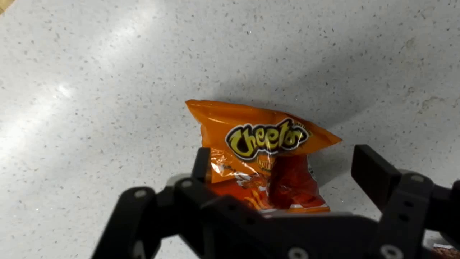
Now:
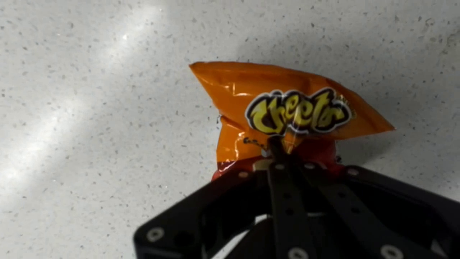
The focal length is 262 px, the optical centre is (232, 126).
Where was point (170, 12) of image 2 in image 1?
[221, 63]
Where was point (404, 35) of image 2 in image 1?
[392, 97]
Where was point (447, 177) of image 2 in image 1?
hidden
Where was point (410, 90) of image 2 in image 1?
[393, 137]
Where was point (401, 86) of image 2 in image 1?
[387, 133]
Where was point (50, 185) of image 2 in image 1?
[102, 188]
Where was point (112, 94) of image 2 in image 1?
[165, 120]
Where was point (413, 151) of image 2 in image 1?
hidden
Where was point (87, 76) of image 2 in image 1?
[148, 105]
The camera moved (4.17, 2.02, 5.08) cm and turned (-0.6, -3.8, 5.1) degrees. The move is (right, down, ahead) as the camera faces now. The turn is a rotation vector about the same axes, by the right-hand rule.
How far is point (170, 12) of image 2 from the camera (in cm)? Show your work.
Same point in image 1: (221, 63)
Lens distortion: small
With the camera's turn undone = (221, 63) rotated by (0.6, 3.8, -5.1) degrees = (233, 61)
Parallax in x = 233 - 170 = 63 px
Pixels from centre = 233 - 232 = 1 px
Depth = (focal length · move right - pixels from centre · move ahead) / parallax = (262 · 4.17 - 1 · 5.08) / 63 = (1092.54 - 5.08) / 63 = 1087.46 / 63 = 17.3 cm
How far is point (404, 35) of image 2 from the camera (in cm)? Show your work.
Same point in image 1: (392, 97)
Lens distortion: small
With the camera's turn undone = (392, 97) rotated by (0.6, 3.8, -5.1) degrees = (414, 77)
Parallax in y = 77 - 35 = 42 px
Pixels from centre = 77 - 126 = -49 px
Depth = (focal length · move down - pixels from centre · move ahead) / parallax = (262 · 2.02 - (-49) · 5.08) / 42 = (529.24 - (-248.92)) / 42 = 778.16 / 42 = 18.5 cm
